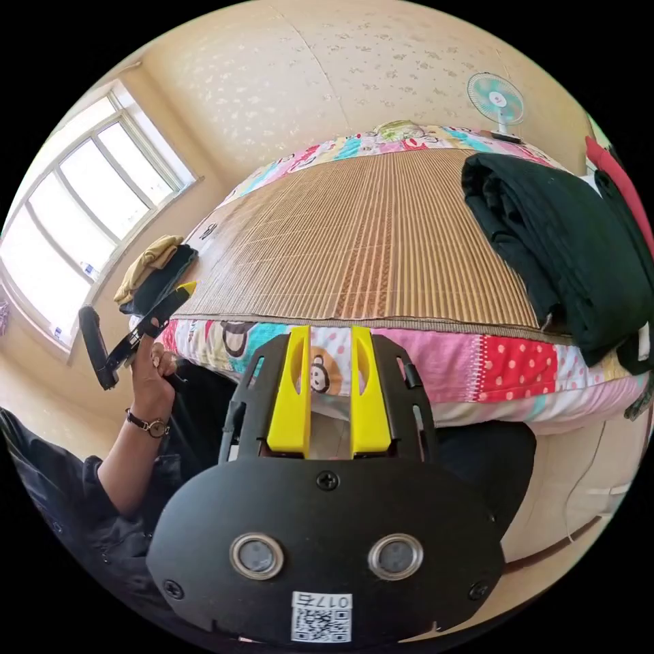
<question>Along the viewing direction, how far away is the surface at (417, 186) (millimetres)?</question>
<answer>~356 mm</answer>
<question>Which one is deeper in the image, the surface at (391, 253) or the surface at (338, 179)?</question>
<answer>The surface at (338, 179)</answer>
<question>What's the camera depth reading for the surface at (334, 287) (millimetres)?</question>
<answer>~274 mm</answer>
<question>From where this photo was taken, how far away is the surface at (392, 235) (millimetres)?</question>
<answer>~288 mm</answer>
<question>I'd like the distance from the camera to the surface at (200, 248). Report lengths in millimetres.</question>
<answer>~684 mm</answer>
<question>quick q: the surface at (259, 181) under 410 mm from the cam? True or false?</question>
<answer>False</answer>
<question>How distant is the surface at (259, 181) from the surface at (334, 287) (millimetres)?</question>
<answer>~1301 mm</answer>
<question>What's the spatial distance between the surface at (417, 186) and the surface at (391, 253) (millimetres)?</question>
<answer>~289 mm</answer>
